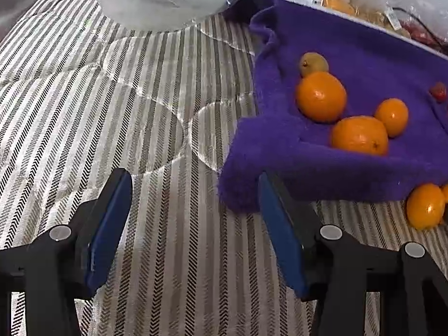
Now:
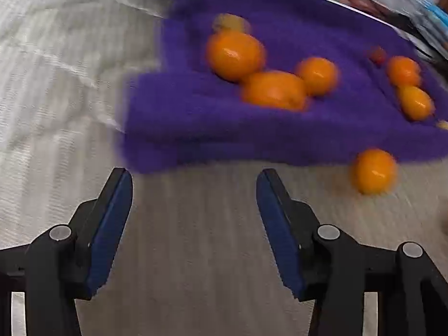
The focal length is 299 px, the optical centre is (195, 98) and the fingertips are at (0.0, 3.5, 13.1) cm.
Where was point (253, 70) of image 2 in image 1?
[337, 112]
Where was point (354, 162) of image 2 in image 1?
[408, 197]
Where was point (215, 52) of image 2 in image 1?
[305, 94]
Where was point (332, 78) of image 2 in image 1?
[404, 118]
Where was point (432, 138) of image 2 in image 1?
out of view
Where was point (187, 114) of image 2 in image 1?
[282, 158]
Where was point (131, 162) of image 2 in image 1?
[228, 203]
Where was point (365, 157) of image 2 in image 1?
[419, 191]
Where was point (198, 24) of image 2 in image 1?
[282, 61]
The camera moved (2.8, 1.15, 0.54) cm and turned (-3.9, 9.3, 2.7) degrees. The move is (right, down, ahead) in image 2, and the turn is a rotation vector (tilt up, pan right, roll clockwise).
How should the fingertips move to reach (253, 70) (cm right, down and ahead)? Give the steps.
Same point in image 1: (337, 112)
Lens distortion: too large to triangulate
Depth by eye ~ 20.8 cm
Right of the camera = (x - centre x) * depth / focal length = (253 - 195) * 20.8 / 299 = 4.0 cm
Down from the camera = (y - centre y) * depth / focal length = (70 - 98) * 20.8 / 299 = -1.9 cm
From the fingertips = (right, down, depth) - fingertips = (4.0, -1.9, 20.8) - (0.0, 3.5, 13.1) = (4.0, -5.4, 7.7) cm
Between the fingers? no
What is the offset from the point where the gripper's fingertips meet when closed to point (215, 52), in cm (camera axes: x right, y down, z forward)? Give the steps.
Same point in image 1: (305, 94)
Lens distortion: too large to triangulate
Depth by eye ~ 21.2 cm
Right of the camera = (x - centre x) * depth / focal length = (215 - 195) * 21.2 / 299 = 1.4 cm
Down from the camera = (y - centre y) * depth / focal length = (52 - 98) * 21.2 / 299 = -3.3 cm
From the fingertips = (right, down, depth) - fingertips = (1.4, -3.3, 21.2) - (0.0, 3.5, 13.1) = (1.4, -6.8, 8.1) cm
Between the fingers? no
